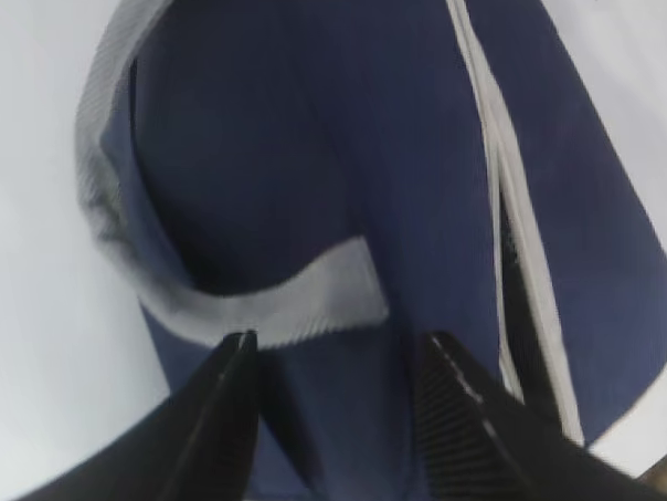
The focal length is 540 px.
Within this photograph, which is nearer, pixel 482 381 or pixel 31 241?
pixel 482 381

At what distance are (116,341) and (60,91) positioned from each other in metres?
0.139

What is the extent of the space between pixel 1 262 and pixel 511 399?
10.52 inches

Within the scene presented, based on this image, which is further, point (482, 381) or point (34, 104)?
point (34, 104)

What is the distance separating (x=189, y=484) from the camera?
0.069m

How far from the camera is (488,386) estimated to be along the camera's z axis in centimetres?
9.3

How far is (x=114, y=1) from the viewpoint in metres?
0.314

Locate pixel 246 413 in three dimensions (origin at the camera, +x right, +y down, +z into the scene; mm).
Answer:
(-17, 31, 105)

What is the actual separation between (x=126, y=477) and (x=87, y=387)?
24.0 centimetres

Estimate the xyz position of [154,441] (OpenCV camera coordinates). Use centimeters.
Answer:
(-2.5, 2.6, 7.7)

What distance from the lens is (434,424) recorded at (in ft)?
0.348

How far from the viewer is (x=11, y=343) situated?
26.9cm

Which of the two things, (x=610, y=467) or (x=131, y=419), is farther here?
(x=131, y=419)

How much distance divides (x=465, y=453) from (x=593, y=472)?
22mm

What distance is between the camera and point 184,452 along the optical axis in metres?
0.074

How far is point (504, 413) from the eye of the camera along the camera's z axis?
0.280ft

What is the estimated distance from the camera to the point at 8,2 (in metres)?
0.286
